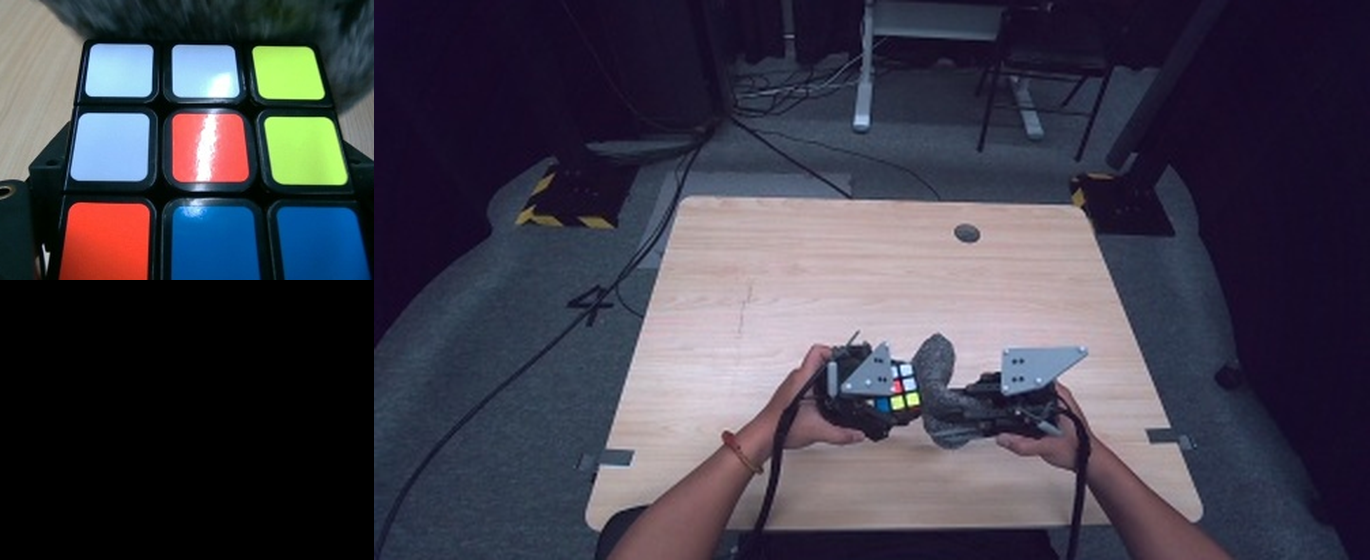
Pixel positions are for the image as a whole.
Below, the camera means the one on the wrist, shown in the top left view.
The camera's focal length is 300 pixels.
The distance between the lens and the cube at (208, 169) is 70 mm.
The spot at pixel (351, 127) is at a depth of 211 mm.
The depth of the spot at pixel (88, 34) is 85 mm.
The scene depth at the spot at pixel (29, 192) is 70 mm.
